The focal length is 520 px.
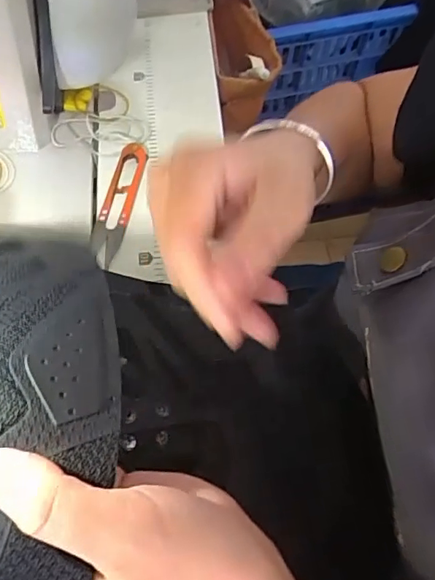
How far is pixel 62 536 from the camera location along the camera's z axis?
16.6 centimetres

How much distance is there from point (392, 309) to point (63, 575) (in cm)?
21.1

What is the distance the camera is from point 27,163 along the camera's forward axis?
1.393 feet

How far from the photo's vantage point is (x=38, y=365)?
19.8 cm

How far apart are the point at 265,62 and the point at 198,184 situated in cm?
46.0

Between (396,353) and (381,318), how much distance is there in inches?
0.91

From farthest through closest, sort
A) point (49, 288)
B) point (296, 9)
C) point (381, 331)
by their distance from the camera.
1. point (296, 9)
2. point (381, 331)
3. point (49, 288)

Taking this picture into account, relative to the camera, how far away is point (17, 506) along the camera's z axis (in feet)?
0.544

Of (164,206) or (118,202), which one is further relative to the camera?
(118,202)

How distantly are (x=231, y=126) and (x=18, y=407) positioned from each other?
434 millimetres

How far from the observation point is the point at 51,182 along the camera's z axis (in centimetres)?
42.1

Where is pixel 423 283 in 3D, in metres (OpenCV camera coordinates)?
(0.105, -0.005, 0.281)

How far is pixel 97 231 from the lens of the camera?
1.343 feet

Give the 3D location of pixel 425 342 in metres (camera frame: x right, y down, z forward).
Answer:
(0.103, 0.025, 0.277)

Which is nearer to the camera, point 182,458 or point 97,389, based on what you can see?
point 97,389

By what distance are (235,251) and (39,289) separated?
0.090 metres

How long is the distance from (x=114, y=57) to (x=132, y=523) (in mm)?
356

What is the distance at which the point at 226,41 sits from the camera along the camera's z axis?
59.4 centimetres

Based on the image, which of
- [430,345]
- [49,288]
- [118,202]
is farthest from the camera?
[118,202]

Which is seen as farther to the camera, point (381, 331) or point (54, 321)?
point (381, 331)

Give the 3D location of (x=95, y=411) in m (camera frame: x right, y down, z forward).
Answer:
(-0.046, 0.046, 0.197)

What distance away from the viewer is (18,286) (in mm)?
225

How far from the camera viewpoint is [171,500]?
18.3 cm
